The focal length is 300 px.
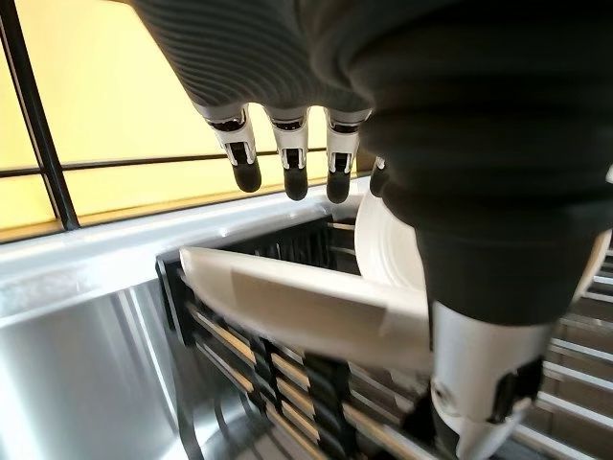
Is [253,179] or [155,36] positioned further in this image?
[253,179]

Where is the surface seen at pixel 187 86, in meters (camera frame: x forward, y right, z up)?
(0.088, -0.037, 0.047)

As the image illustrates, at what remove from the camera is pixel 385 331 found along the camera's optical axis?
132mm

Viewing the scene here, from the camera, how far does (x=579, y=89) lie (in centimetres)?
4.3

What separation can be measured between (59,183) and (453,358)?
910mm

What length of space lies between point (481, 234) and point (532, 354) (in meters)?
0.033

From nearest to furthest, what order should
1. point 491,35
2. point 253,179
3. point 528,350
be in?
point 491,35 < point 528,350 < point 253,179

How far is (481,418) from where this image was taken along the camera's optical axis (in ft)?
0.251

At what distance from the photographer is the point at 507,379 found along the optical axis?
0.228ft

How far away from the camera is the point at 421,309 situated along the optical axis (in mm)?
127

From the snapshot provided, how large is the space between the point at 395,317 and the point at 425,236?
7.5cm

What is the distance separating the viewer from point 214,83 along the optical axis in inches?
3.31

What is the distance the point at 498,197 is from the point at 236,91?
7.5cm

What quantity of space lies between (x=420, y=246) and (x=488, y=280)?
1.5 cm

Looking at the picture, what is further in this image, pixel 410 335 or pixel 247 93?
pixel 410 335

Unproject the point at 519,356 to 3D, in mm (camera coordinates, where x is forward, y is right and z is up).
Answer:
(66, 45, -24)

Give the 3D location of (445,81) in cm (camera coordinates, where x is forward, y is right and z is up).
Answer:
(4.9, 2.1, 2.7)

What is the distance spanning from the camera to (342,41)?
5.4 cm

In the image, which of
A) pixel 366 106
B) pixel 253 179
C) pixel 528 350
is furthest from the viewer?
pixel 253 179

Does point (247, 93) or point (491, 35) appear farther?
point (247, 93)

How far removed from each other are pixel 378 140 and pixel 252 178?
0.126 m

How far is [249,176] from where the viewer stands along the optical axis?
0.174 meters

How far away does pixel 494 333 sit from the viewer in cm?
6.5
